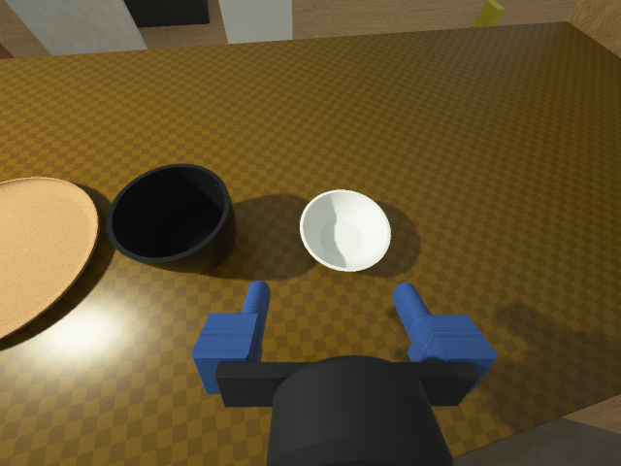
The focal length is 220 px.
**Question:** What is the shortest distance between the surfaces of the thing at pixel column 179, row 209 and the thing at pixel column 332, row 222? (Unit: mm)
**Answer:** around 61 millimetres

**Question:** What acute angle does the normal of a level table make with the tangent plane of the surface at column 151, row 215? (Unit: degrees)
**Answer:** around 10 degrees

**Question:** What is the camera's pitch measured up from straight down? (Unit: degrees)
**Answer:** around 26 degrees

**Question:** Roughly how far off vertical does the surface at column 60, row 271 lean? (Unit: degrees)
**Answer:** around 90 degrees

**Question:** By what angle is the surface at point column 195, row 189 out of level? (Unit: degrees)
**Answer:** around 81 degrees

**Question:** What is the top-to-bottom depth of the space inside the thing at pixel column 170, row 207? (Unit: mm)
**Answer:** around 65 millimetres

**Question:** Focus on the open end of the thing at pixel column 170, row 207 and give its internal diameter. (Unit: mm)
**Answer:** around 85 millimetres

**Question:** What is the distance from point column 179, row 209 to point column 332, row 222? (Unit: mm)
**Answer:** around 165 millimetres

